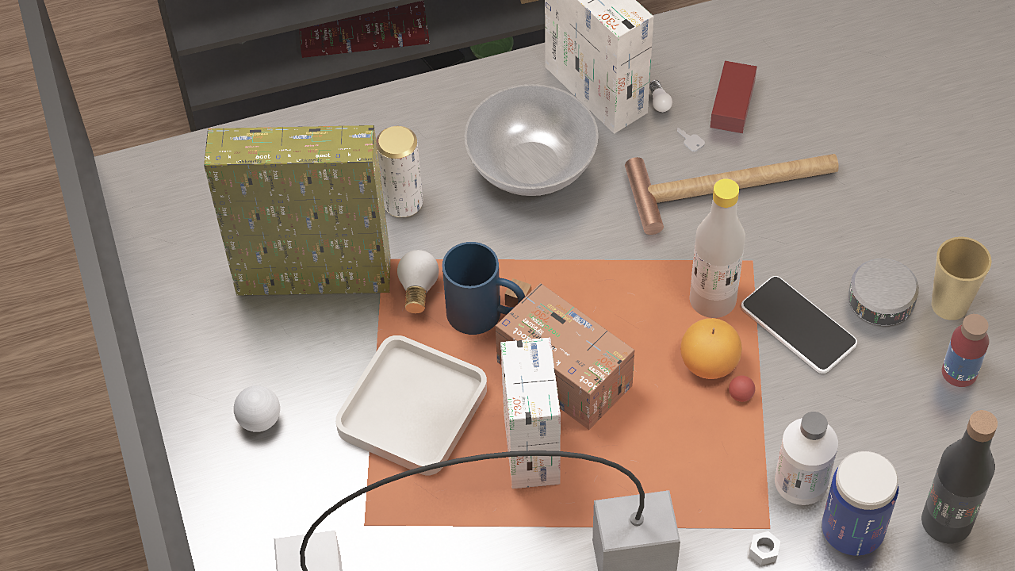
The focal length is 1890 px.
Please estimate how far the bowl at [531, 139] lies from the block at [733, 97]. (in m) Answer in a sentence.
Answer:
A straight line from the bowl at [531, 139] to the block at [733, 97] would be 0.28 m long.
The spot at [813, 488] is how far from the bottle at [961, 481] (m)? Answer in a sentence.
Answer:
Measured point to point, the bottle at [961, 481] and the spot at [813, 488] are 0.19 m apart.
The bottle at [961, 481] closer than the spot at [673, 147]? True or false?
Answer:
True.
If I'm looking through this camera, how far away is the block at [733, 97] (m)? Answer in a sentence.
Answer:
From the lens, the block at [733, 97] is about 2.56 m away.
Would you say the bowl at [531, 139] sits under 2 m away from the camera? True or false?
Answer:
False.
